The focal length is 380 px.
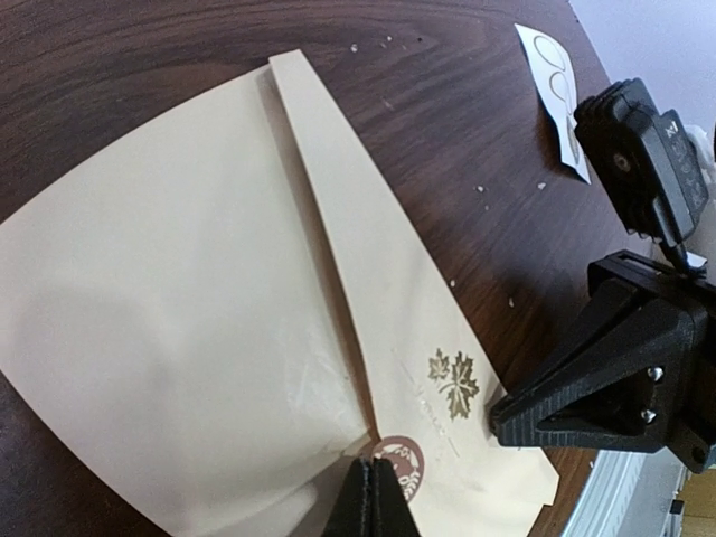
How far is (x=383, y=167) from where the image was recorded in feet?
0.385

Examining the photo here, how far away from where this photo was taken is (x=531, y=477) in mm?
149

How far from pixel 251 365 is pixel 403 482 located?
6.0 cm

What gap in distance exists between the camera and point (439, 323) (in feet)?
0.399

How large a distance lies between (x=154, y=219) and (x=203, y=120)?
0.029 metres

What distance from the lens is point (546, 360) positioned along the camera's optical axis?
13.0cm

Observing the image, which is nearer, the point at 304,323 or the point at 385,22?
the point at 304,323

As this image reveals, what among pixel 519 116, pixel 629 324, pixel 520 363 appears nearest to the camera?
pixel 629 324

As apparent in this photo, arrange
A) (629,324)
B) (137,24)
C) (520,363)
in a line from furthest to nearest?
(520,363)
(629,324)
(137,24)

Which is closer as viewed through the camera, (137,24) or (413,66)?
(137,24)

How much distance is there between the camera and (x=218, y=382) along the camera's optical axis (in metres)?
0.079

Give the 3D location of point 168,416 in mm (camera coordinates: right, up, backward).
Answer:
(-44, -30, -71)

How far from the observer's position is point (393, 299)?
0.363 feet

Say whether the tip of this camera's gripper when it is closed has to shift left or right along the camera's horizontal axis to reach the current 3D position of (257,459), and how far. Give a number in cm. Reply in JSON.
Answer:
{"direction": "left", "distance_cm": 2.8}

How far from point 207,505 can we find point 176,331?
0.137ft

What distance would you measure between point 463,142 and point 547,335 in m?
0.100

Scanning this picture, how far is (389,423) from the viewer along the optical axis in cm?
10.4

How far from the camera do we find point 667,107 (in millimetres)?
367

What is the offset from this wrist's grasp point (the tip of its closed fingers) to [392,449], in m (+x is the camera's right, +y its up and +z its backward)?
(0.006, 0.003, -0.010)

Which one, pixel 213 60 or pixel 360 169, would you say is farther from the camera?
pixel 360 169

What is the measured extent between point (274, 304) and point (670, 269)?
0.533 feet

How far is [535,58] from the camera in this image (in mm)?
211

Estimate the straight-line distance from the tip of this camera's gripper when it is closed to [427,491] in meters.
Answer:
0.030

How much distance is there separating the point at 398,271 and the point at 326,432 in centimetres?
5.1

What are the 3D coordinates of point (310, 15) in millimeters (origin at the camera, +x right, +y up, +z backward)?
(-20, 91, -107)

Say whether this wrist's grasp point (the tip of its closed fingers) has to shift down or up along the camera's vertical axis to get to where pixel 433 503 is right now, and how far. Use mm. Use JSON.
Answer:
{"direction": "down", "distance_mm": 23}

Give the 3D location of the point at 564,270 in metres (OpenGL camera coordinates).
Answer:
(0.109, 0.005, -0.189)
